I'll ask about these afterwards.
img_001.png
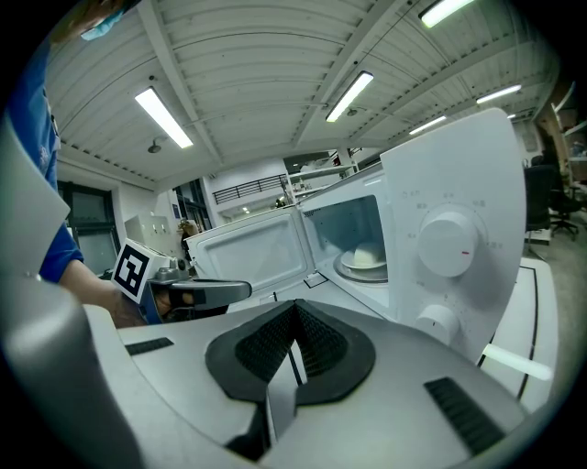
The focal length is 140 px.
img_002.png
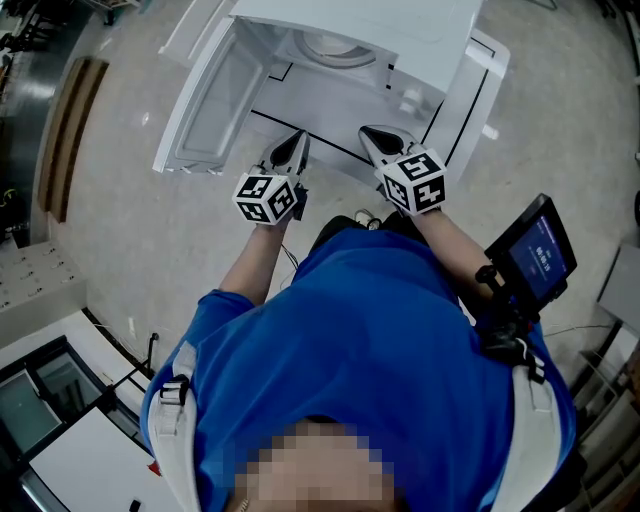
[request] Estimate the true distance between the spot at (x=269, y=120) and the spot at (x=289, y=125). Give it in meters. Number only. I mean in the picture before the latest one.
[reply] 0.49
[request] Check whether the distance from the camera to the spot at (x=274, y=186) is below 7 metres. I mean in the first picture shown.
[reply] yes
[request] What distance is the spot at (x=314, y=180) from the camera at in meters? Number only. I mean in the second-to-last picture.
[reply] 3.32
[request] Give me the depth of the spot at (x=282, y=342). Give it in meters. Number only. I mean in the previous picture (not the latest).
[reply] 0.09
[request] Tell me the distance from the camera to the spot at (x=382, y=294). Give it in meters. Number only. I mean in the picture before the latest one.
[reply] 0.22
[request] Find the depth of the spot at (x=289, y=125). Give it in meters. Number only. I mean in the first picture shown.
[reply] 2.45
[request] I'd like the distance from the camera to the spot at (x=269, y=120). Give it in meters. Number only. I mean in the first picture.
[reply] 2.15
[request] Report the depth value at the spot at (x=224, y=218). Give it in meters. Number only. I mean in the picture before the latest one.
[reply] 4.22
